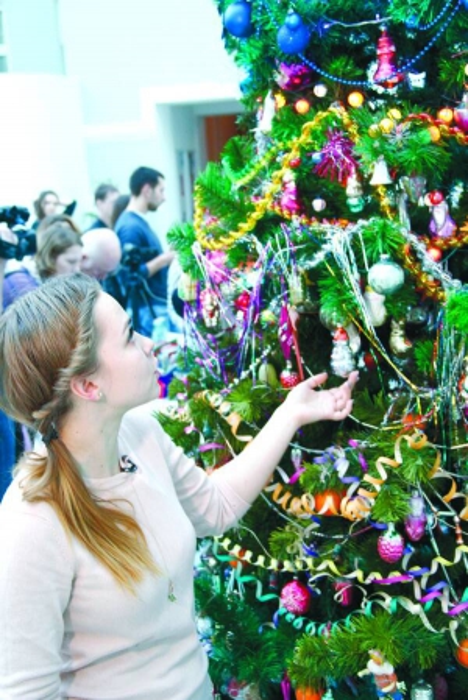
[request] Planning a pinch grasp on the blue bauble near (294, 35): how wide is it in m? Answer in JSON.
[reply] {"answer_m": 0.07}
[request] Longest visible extent of the tree ornament near (386, 63) in m? Answer in JSON.
[reply] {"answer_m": 0.12}
[request] Please, the length of the purple bauble near (415, 518) in m? Answer in JSON.
[reply] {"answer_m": 0.09}
[request] The tree ornament near (386, 63) and the purple bauble near (415, 518): distance in m? Answer in JSON.
[reply] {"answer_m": 0.86}
